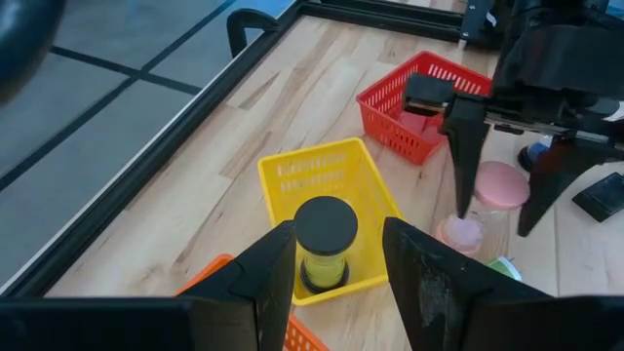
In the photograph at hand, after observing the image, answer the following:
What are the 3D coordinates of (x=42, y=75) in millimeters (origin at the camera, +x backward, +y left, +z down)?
(-2021, 1758, -669)

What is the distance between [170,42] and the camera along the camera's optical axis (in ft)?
7.313

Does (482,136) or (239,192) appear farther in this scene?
(239,192)

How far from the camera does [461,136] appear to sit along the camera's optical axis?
231 mm

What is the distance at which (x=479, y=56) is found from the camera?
52.8 cm

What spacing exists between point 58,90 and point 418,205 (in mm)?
2381

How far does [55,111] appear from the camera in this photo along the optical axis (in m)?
1.799

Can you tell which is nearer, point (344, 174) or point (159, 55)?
point (344, 174)

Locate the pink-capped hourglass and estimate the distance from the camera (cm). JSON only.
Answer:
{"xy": [485, 204], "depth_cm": 25.2}

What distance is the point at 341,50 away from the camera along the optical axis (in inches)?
21.57

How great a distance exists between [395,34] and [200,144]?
1.329 feet

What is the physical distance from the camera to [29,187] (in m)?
1.464

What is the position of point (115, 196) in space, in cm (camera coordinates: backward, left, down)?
(-35.1, 22.2, 2.0)

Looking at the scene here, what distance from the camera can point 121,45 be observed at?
7.312ft

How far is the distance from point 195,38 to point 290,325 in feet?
8.025

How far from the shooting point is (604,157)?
20.5 centimetres

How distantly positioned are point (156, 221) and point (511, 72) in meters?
0.356

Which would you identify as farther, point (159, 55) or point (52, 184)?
point (159, 55)
